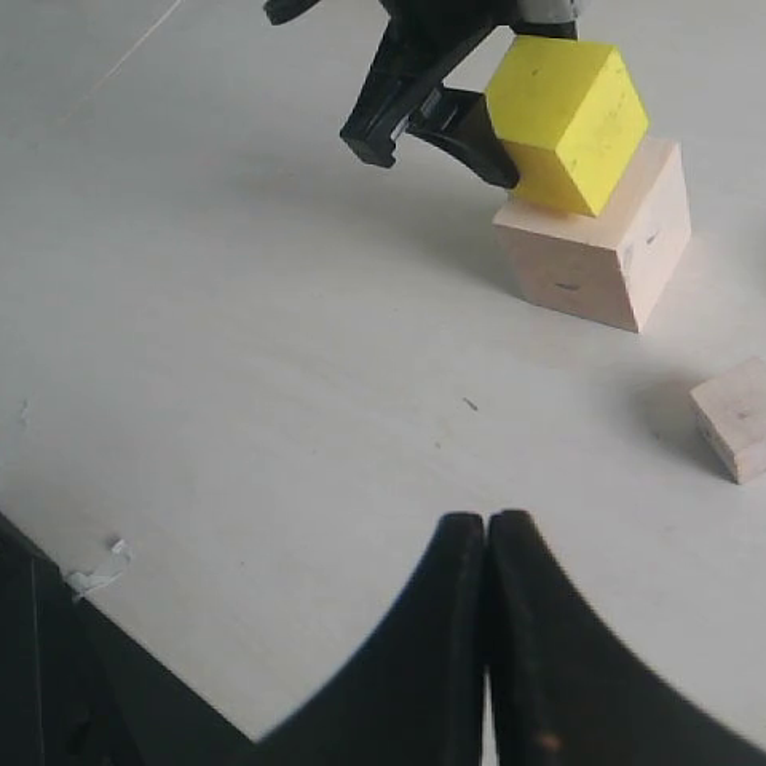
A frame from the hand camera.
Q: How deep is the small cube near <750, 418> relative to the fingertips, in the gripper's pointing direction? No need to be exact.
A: 10 inches.
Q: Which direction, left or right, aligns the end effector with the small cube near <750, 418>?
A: Right.
